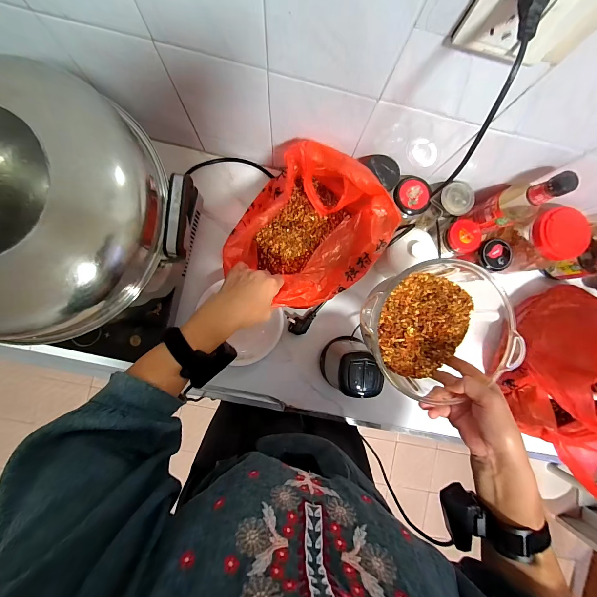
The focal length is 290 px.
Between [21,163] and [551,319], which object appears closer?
[21,163]

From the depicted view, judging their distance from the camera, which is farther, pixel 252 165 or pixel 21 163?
pixel 252 165

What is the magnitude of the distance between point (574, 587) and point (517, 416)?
70.00 inches

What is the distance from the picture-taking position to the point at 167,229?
1.127ft

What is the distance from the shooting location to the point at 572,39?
10.70 inches

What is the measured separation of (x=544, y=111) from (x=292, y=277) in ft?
1.273

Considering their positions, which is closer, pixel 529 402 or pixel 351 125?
pixel 351 125

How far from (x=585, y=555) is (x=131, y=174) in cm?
234.5

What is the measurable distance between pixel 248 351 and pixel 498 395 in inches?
16.28

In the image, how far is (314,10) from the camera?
294 millimetres

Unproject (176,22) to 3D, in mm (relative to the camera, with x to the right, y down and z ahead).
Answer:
(-144, -328, 347)

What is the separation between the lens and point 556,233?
0.531 m

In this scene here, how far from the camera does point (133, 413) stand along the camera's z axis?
0.983 feet

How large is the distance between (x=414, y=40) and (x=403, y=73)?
4.3 cm

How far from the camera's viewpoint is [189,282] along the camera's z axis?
1.926 ft

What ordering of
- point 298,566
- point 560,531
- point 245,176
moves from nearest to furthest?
point 298,566
point 245,176
point 560,531

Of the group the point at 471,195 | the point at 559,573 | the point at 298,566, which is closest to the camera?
the point at 298,566

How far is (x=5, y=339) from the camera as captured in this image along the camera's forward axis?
34.7cm

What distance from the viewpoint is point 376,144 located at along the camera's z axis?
1.607 ft

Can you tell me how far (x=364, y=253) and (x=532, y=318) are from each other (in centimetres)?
41.4

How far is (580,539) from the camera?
1422 millimetres

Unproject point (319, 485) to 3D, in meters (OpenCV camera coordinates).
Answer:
(0.024, 0.209, 0.326)

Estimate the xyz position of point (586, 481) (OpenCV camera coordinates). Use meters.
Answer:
(0.524, 0.331, 0.530)
